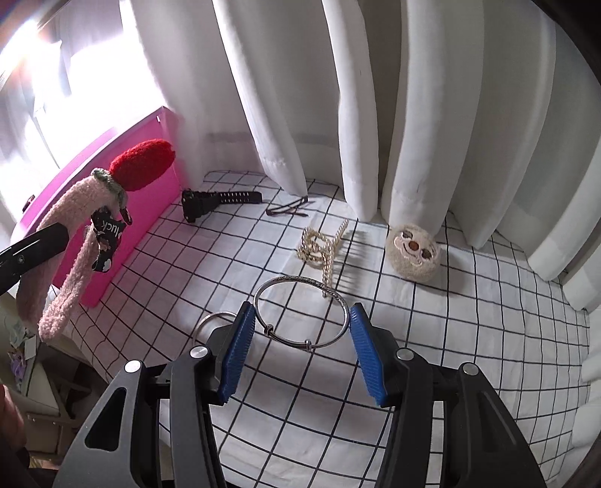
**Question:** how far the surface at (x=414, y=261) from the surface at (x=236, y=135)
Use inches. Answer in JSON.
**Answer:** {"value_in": 14.4}

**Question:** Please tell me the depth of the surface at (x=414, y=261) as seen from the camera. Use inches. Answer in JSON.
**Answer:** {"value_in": 9.4}

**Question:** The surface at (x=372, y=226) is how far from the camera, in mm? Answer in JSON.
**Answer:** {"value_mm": 319}

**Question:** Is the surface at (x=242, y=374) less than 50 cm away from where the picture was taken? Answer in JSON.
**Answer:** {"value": true}

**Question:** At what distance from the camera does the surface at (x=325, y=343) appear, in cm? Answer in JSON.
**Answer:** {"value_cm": 22.8}

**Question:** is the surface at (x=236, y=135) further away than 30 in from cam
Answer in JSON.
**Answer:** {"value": false}

